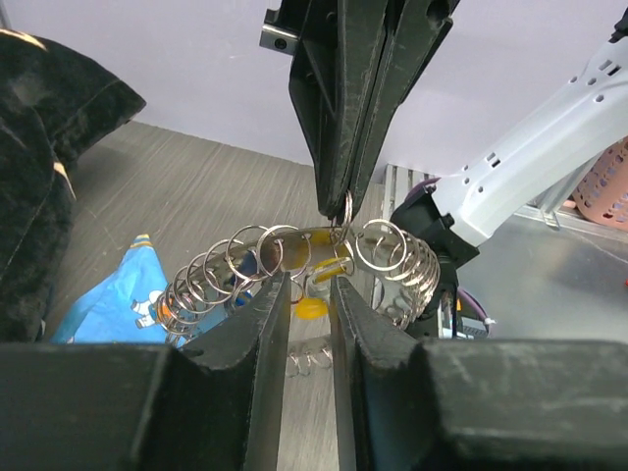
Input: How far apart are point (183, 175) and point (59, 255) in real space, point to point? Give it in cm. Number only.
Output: 28.5
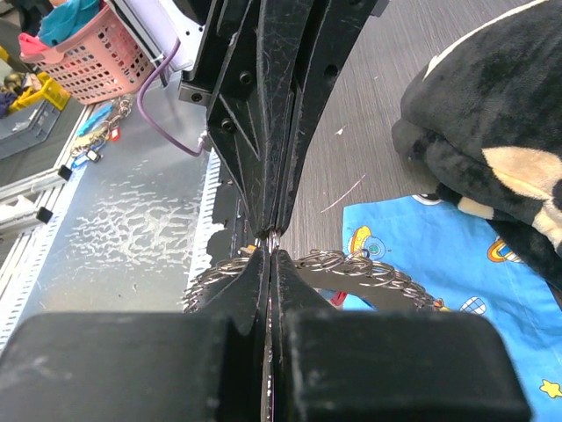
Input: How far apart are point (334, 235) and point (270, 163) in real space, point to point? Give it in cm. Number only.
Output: 29.0
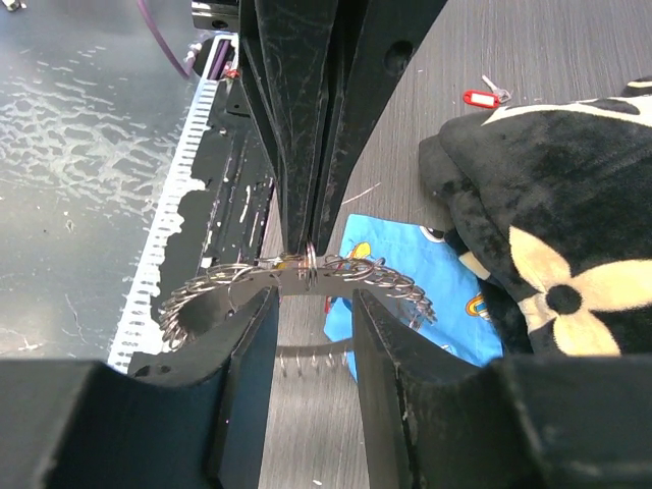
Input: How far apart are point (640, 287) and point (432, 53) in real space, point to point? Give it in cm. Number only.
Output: 44.3
